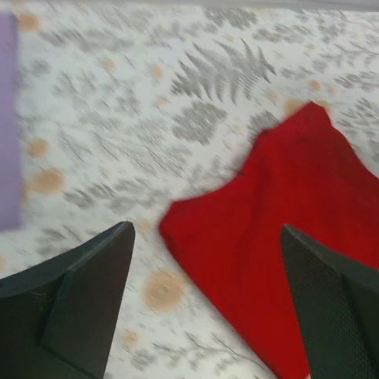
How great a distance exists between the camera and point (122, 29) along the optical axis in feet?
1.306

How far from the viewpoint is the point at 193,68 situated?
0.401m

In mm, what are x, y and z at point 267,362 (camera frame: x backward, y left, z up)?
(-292, -75, -167)

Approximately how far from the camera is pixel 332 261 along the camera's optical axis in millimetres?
93

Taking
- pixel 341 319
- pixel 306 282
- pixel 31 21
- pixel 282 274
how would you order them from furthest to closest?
pixel 31 21
pixel 282 274
pixel 306 282
pixel 341 319

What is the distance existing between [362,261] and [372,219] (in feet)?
0.179

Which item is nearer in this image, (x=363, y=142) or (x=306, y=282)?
(x=306, y=282)

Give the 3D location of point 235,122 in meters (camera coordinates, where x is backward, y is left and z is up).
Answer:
(-0.387, -0.058, 0.085)

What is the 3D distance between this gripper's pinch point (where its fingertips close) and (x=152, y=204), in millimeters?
191

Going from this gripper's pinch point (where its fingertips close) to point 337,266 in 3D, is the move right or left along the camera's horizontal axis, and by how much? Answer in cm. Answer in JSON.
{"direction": "right", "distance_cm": 3.7}

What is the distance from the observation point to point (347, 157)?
373mm

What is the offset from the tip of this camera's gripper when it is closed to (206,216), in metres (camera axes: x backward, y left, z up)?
(-0.178, -0.011, -0.009)

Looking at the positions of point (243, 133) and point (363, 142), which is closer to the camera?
point (243, 133)

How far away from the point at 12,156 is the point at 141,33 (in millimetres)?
223

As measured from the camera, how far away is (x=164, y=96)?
1.243 feet

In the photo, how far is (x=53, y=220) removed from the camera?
0.311 metres

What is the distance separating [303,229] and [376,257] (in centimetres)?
9.1

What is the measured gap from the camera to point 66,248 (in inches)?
12.00

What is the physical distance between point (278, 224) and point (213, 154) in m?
0.110

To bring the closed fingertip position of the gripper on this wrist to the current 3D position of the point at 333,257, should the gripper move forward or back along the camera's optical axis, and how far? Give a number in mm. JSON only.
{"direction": "back", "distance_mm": 53}

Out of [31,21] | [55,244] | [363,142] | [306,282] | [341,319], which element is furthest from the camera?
[363,142]

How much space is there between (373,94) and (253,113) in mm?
210

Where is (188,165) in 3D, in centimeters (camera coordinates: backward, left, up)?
(-35.6, 0.1, 2.8)

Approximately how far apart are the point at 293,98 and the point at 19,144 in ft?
1.107

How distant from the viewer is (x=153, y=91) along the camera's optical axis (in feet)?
1.240

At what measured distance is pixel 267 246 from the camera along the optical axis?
1.087ft

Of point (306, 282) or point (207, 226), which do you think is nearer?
point (306, 282)
